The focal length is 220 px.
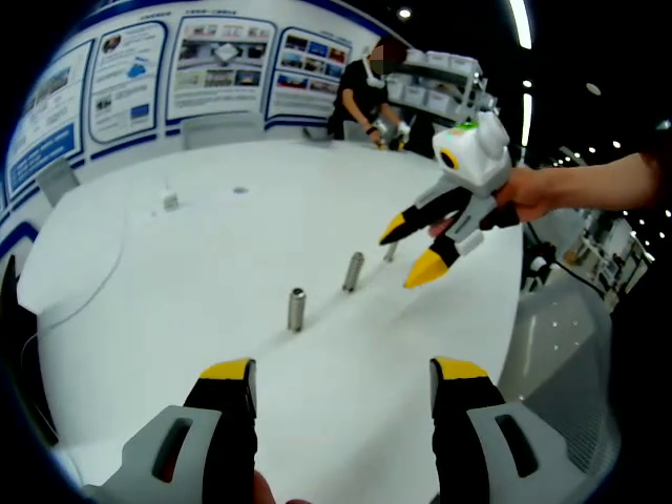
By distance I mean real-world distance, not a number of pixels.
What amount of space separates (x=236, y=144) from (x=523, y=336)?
1.190 meters

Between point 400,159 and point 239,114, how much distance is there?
36.13 inches

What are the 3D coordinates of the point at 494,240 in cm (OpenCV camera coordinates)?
(46.0, -4.8, 54.9)

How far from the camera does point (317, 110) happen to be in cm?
222.0

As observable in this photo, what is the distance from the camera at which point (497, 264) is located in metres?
0.438

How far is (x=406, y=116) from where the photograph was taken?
2873 millimetres

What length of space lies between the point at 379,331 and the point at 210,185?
503mm

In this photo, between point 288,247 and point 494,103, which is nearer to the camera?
point 288,247

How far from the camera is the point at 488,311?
0.306m

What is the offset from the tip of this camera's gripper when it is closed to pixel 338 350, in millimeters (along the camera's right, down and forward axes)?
(-4, 39, 103)

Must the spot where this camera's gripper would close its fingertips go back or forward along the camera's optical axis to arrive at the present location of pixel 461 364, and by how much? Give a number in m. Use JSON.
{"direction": "back", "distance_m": 0.029}

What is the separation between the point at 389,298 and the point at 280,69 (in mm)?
2407

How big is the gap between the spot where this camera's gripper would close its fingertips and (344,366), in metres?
0.103

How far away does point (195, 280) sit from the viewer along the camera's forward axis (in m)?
0.245

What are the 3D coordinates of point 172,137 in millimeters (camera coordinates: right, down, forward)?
(-1458, -1050, 1329)

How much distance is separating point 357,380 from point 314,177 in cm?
55.0

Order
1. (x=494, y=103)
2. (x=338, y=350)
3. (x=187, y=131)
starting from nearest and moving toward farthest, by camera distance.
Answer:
1. (x=338, y=350)
2. (x=187, y=131)
3. (x=494, y=103)

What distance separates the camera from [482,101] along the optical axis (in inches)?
80.28

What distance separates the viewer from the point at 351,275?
0.271 m

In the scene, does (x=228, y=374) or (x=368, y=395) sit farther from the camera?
(x=368, y=395)

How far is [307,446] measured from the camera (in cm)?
13.4

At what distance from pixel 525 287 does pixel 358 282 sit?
3.405 ft

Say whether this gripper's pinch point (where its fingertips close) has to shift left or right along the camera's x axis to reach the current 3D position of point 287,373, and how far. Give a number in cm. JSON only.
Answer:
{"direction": "left", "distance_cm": 5.3}

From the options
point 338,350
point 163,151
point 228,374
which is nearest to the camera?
point 228,374

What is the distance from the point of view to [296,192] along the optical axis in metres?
0.504

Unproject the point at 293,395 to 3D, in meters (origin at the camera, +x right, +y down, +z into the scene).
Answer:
(-0.042, 0.125, 0.171)

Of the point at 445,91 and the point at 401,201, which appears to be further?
the point at 445,91
